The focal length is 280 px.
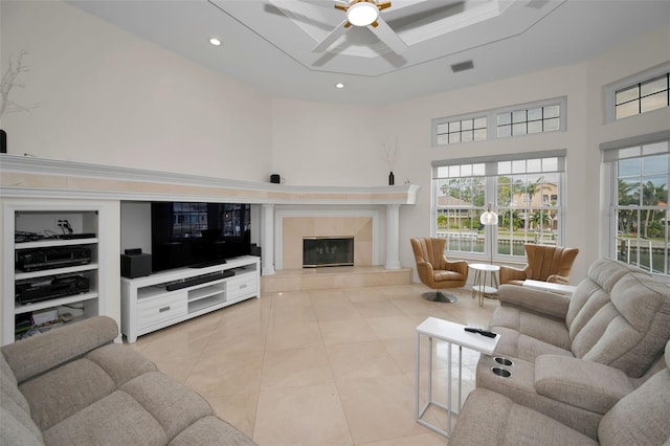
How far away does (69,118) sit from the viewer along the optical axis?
2756mm

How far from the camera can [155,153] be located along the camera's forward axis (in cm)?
344

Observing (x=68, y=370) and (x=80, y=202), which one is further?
(x=80, y=202)

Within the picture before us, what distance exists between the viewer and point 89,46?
2859 mm

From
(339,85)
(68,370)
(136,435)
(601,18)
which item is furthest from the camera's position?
(339,85)

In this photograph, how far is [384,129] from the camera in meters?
5.41

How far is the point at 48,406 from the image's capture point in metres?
1.29

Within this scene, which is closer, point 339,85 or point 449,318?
point 449,318

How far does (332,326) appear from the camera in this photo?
3.28 metres

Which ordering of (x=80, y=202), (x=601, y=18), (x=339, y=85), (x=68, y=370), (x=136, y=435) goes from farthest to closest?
(x=339, y=85) > (x=601, y=18) > (x=80, y=202) > (x=68, y=370) > (x=136, y=435)

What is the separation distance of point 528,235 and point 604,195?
1.06 meters

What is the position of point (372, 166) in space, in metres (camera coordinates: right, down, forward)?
(0.72, -1.09, 5.43)

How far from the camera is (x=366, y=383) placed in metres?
2.18

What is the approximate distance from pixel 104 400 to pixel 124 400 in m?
0.10

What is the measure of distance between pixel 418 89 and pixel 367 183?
1.82m

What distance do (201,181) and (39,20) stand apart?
194 cm

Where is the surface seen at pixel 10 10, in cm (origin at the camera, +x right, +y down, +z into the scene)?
(-280, -183, 241)

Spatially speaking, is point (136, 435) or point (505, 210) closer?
point (136, 435)

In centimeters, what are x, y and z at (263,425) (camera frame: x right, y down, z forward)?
(-45, 128, 176)

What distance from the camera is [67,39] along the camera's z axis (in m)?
2.72

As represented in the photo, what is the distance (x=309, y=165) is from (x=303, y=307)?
261cm

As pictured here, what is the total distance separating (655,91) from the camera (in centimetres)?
324

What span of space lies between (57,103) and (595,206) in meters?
6.39
